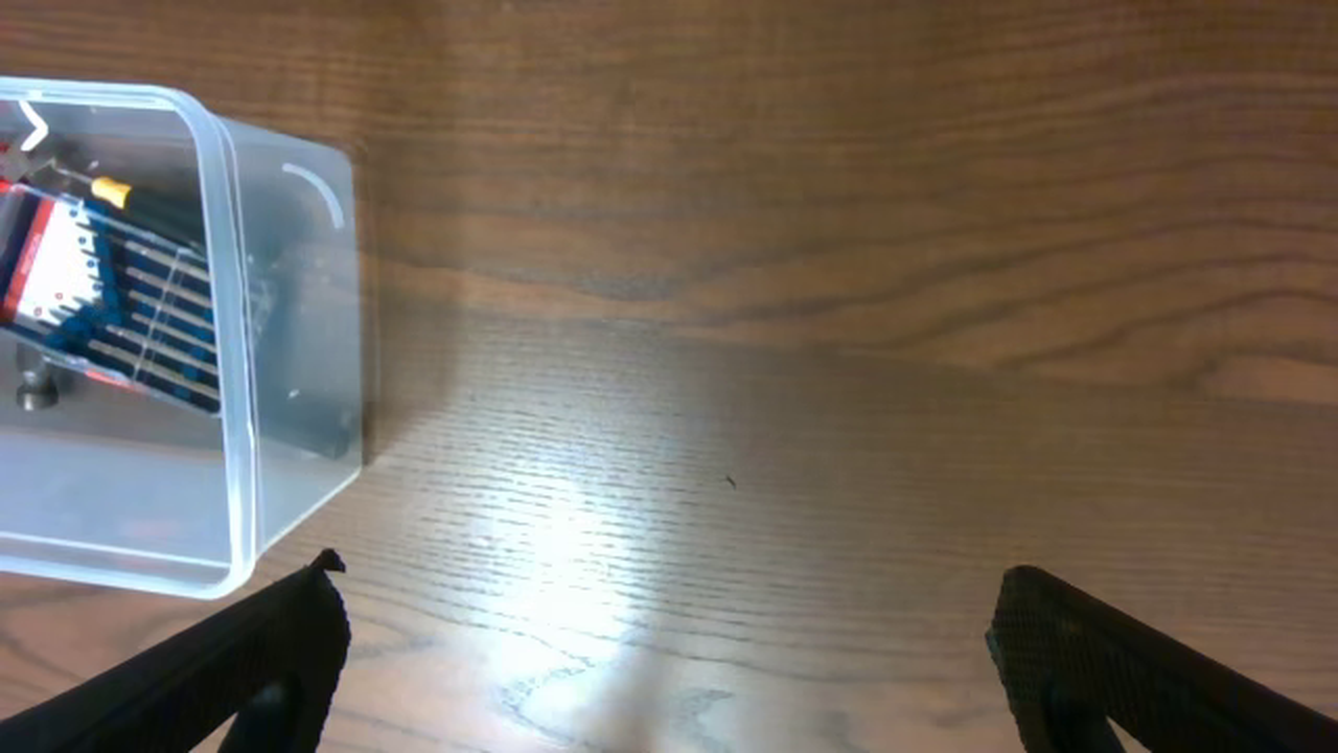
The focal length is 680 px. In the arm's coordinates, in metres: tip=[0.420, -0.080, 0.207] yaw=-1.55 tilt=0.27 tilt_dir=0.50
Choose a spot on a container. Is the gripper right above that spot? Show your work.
Container: at (155, 484)
Going straight down, the gripper lands at: (726, 361)
Offset right in the picture: about -0.310 m
Offset up in the picture: about -0.078 m
Picture right, in the arm's axes = (cos(yaw), sin(yaw)) = (cos(-1.55), sin(-1.55)) = (0.021, -1.000)
Picture up, in the arm's axes = (-sin(yaw), cos(yaw)) = (1.000, 0.021)
Move = offset right * picture right + offset up * picture up = -0.310 * (0.021, -1.000) + (-0.078) * (1.000, 0.021) = (-0.085, 0.308) m
New position = tip + move = (0.420, -0.080) + (-0.085, 0.308) = (0.335, 0.228) m
Length of the move = sqrt((-0.085)^2 + 0.308^2) = 0.320 m
Lined up (within 0.02 m)? 0.320 >= 0.02, so no
